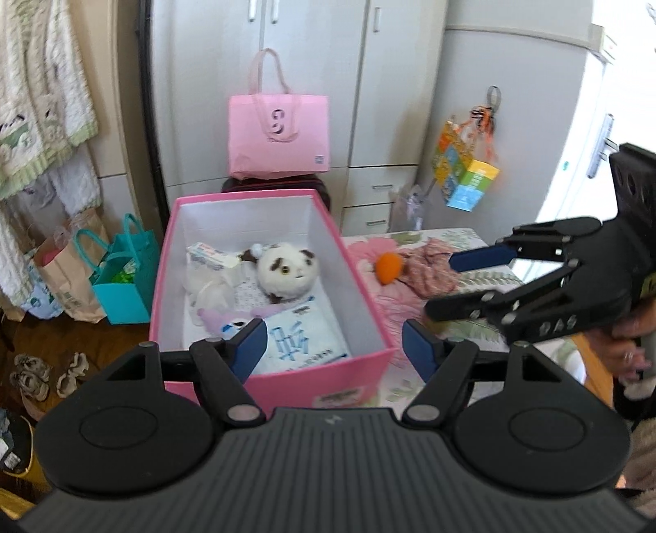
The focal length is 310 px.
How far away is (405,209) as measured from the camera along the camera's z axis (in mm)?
1307

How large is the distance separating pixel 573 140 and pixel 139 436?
3.072ft

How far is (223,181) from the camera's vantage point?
102.9 centimetres

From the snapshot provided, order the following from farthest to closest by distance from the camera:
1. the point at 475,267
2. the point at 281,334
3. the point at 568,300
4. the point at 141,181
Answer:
1. the point at 141,181
2. the point at 281,334
3. the point at 475,267
4. the point at 568,300

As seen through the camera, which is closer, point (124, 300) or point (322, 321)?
point (322, 321)

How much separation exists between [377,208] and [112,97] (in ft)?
3.921

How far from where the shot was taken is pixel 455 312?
0.173 m

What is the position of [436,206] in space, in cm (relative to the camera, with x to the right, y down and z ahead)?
(44.2, -19.8, 122.6)

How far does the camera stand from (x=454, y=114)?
1024mm

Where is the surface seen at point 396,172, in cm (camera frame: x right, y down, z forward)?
(28.1, -34.9, 127.7)

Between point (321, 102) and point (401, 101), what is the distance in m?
0.368

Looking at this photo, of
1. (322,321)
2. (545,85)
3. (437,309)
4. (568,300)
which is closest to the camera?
(568,300)

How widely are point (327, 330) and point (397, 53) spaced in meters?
1.042

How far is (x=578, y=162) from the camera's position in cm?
62.8

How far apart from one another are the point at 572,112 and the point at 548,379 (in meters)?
0.839

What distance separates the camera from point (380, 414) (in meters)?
0.061

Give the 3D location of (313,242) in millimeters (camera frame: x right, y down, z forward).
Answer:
(-27, -16, 458)

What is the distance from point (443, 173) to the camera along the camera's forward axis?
0.999m

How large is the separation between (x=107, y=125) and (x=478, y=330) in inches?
48.75

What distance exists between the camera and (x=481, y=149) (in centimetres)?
86.4

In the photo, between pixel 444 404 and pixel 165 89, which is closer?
pixel 444 404

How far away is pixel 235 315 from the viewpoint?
0.334m
